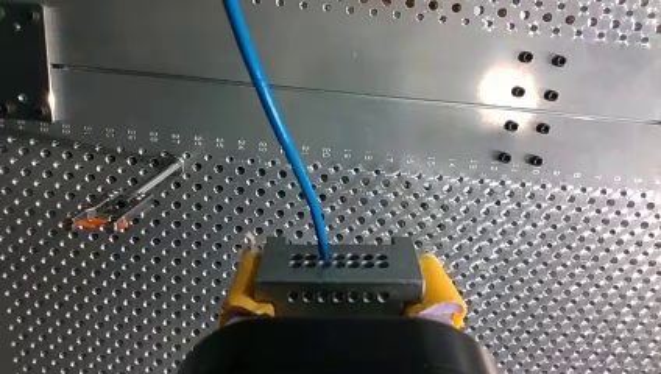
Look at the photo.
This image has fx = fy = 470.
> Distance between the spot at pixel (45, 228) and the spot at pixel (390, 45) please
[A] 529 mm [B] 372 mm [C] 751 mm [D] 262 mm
[B]
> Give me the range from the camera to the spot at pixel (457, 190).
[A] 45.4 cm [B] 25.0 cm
[A]
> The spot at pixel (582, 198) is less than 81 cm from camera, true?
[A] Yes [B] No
[A]
